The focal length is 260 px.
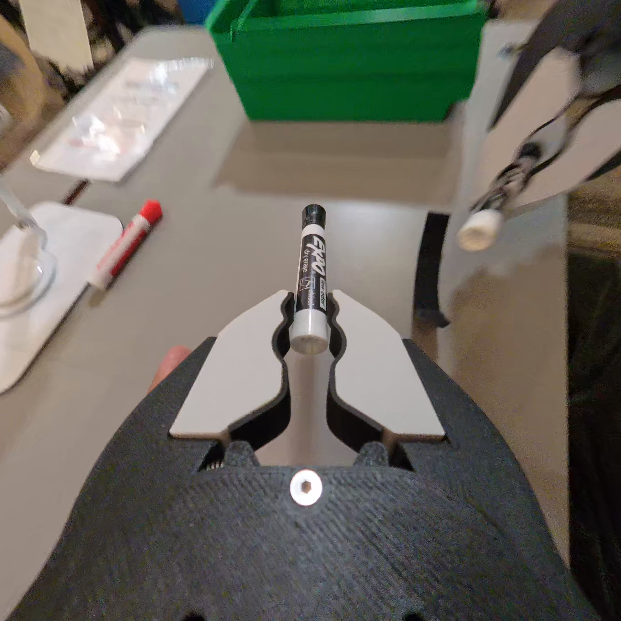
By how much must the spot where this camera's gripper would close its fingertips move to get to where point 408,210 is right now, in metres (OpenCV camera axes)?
(0.107, -0.099, 0.136)

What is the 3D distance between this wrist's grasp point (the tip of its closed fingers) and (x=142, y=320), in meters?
0.217

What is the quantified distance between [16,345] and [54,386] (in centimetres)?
7.4

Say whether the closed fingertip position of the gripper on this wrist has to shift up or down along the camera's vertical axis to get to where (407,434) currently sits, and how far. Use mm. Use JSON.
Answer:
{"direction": "down", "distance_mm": 39}

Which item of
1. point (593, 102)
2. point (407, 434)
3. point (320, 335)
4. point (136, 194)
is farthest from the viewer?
point (136, 194)

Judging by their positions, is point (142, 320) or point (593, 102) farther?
point (142, 320)

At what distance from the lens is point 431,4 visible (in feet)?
1.171

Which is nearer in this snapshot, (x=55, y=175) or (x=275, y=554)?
(x=275, y=554)

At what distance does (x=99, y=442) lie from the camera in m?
0.228

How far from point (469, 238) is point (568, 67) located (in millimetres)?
101

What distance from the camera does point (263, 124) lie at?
1.222 ft

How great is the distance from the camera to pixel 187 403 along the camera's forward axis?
7.1 centimetres

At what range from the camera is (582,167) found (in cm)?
16.1

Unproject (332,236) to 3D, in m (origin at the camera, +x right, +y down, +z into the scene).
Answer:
(0.024, -0.080, 0.281)

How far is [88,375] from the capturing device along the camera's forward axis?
25.5 cm

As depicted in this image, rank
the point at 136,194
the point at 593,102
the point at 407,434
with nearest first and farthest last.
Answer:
1. the point at 407,434
2. the point at 593,102
3. the point at 136,194

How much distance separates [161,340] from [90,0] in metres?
2.517

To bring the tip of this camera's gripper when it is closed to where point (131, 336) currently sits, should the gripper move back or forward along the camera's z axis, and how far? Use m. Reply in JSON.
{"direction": "forward", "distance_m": 0.121}

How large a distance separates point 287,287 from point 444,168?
0.741 ft

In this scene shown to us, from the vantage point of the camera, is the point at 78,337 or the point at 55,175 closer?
the point at 78,337

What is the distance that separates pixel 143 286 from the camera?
0.289 m

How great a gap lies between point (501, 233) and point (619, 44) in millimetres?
141

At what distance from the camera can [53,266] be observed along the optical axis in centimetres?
30.8

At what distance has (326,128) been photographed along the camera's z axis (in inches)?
13.82

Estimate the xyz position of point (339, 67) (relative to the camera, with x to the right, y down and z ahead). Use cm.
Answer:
(3.3, -27.1, 29.1)

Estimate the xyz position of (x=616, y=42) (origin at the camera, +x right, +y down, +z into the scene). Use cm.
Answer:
(15.3, -13.3, 13.0)

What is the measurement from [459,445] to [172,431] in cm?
6.9
